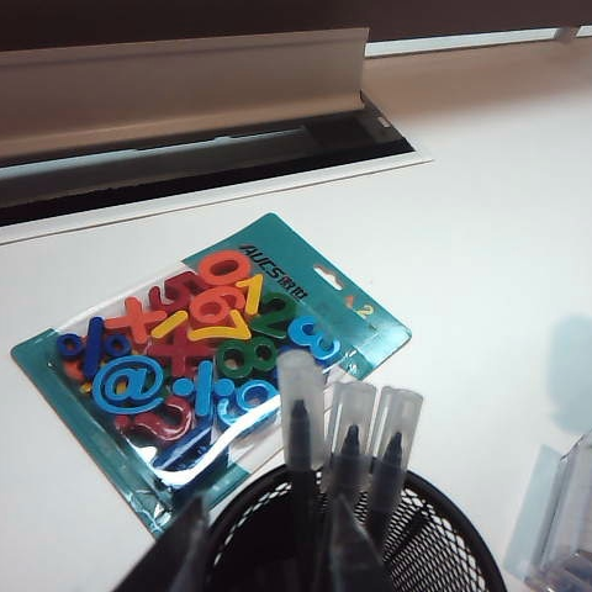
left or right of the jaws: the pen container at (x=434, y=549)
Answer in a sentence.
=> With the gripper as reference, the pen container at (x=434, y=549) sits to the right.
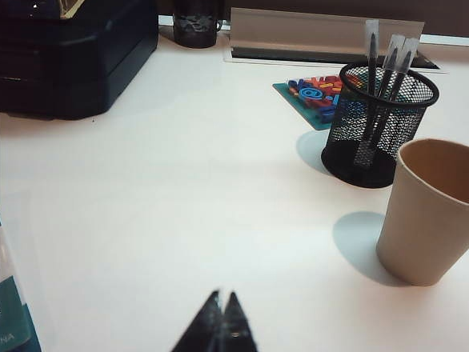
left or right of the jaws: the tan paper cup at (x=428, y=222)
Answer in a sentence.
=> With the gripper as reference, the tan paper cup at (x=428, y=222) sits to the right.
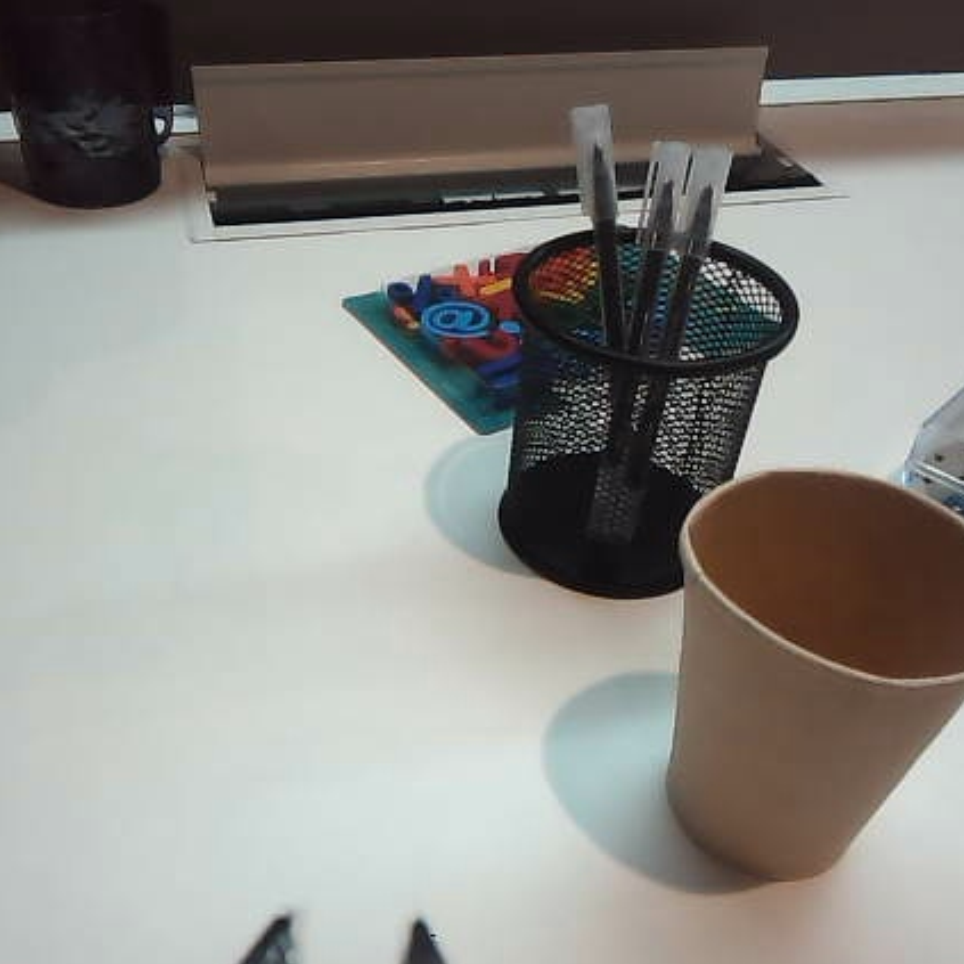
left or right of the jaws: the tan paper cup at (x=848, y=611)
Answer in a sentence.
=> With the gripper as reference, the tan paper cup at (x=848, y=611) sits to the right.
